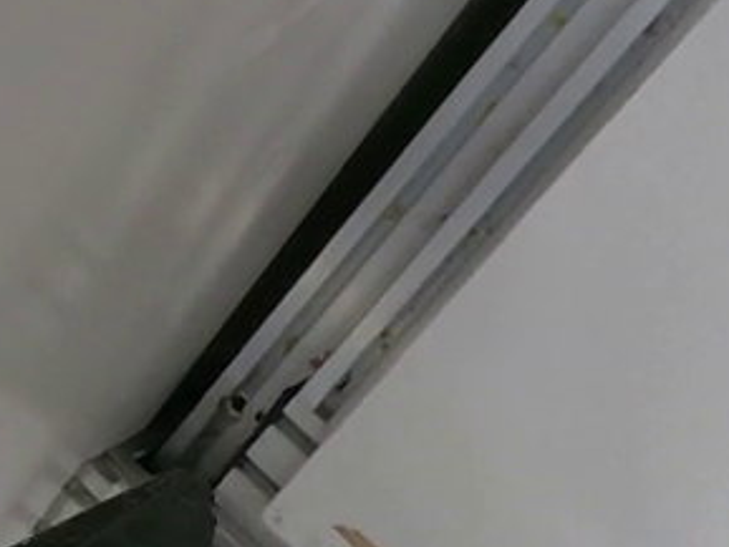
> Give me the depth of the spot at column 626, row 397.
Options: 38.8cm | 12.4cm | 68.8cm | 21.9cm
38.8cm
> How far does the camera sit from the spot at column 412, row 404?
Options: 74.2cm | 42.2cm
42.2cm
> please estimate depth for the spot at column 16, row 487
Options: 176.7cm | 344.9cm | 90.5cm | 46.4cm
46.4cm
